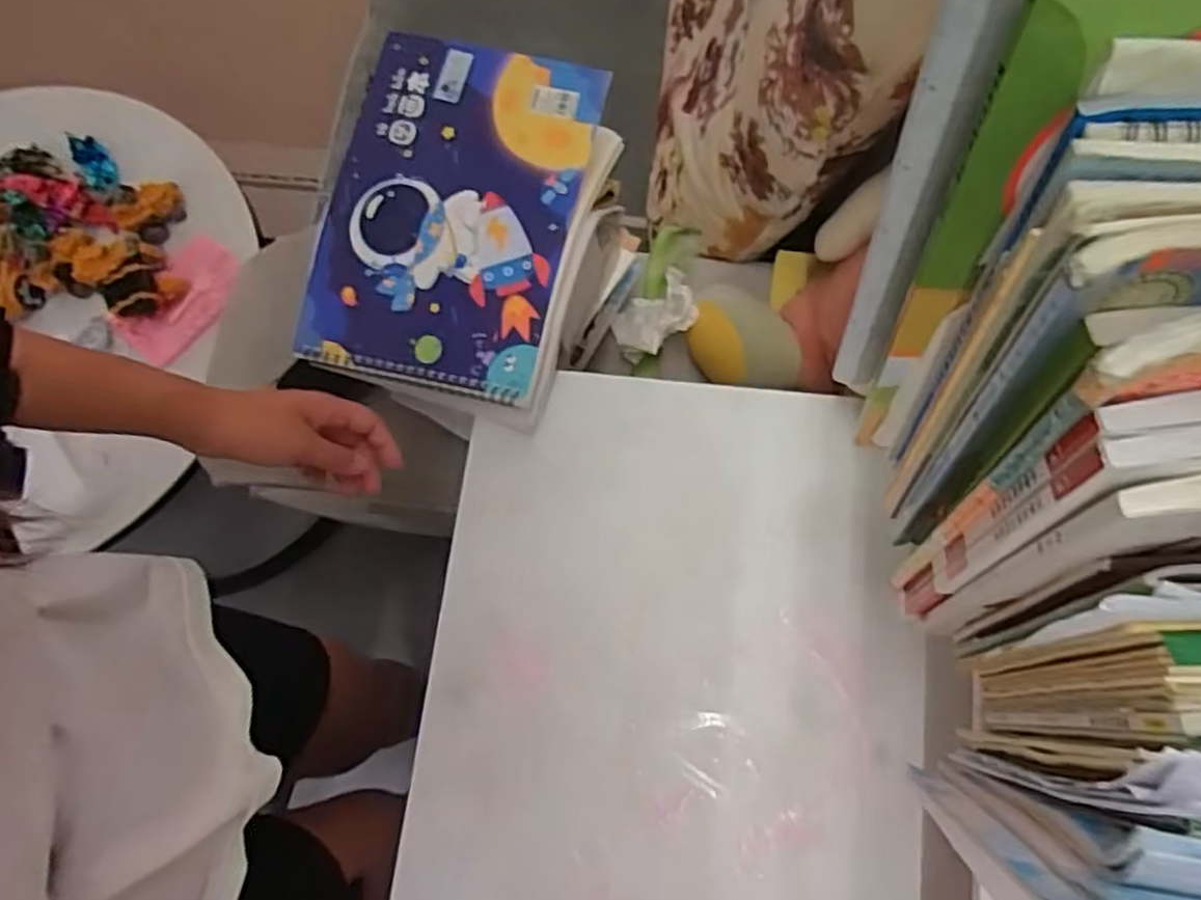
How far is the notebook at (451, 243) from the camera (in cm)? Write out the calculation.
Edge pixels: (491, 50), (408, 384)
Real size ≈ 26.8 cm
Apparent size = √((491 − 408)² + (384 − 50)²) = 344 px
Focal length ≈ 750 px
Distance from the camera = focal length × real size / apparent size = 750 × 26.8 / 344 = 58.4 cm
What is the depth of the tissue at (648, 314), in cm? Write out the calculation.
Edge pixels: (616, 348), (690, 283)
Real size ≈ 9.6 cm
Apparent size = √((690 − 616)² + (348 − 283)²) = 98 px
Distance from the camera = focal length × real size / apparent size = 750 × 9.6 / 98 = 73.5 cm
